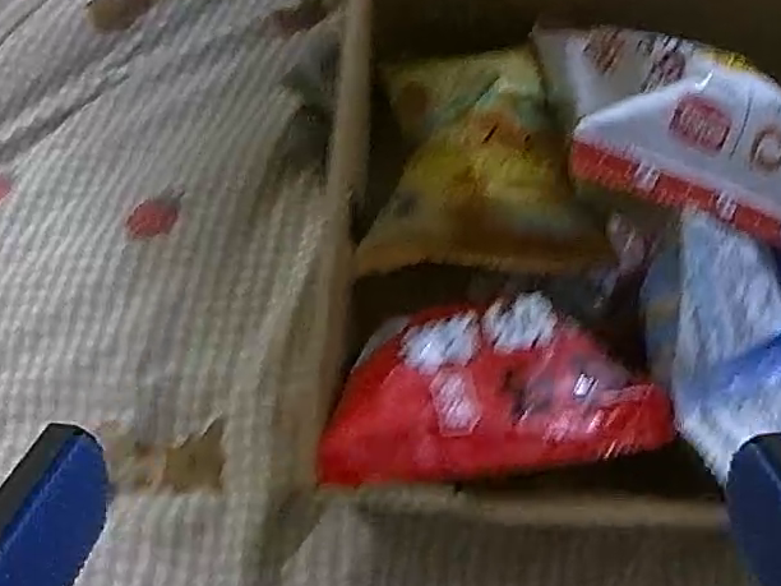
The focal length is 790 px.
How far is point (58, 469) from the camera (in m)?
0.095
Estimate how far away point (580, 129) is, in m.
0.209
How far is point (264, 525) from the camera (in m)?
0.254
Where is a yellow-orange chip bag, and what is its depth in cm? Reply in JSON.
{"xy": [484, 197], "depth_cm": 26.7}
